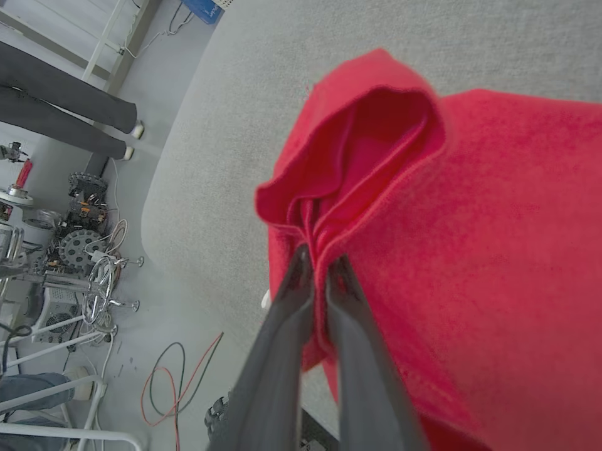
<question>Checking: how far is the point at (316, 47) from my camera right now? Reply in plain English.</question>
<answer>28.2 cm from the camera.</answer>
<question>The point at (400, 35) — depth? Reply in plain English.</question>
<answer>Roughly 21.9 cm.</answer>
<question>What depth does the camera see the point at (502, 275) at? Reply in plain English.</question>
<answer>Somewhere near 13.6 cm.</answer>
